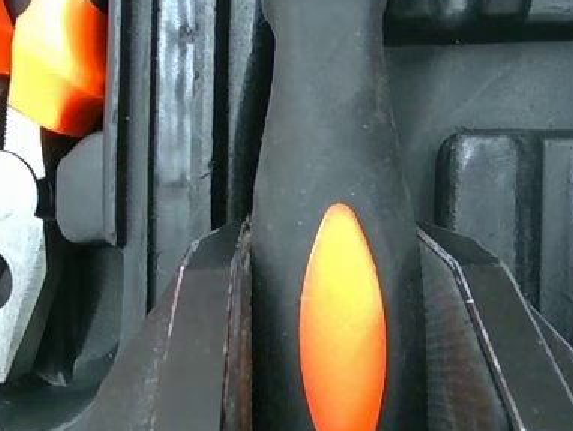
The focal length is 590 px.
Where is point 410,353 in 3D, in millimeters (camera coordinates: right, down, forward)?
(16, 18, 78)

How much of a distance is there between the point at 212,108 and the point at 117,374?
0.054m

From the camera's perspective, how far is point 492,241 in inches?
4.25

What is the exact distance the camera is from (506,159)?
10.9 centimetres

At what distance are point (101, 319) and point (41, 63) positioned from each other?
5.7 centimetres

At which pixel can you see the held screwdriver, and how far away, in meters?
[320, 32], 0.086 meters

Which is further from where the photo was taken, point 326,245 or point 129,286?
point 129,286

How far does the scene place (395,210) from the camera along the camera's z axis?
8.1 centimetres

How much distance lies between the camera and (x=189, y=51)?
104mm

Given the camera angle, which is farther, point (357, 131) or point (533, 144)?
point (533, 144)

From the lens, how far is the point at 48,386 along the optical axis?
0.136 m

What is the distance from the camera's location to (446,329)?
0.238 ft

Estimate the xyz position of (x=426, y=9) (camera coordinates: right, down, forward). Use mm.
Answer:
(26, -38, 106)

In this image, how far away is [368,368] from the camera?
76 mm

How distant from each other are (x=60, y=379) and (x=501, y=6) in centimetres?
12.2

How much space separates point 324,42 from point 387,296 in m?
0.037

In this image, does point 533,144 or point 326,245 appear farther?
point 533,144

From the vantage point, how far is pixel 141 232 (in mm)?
108
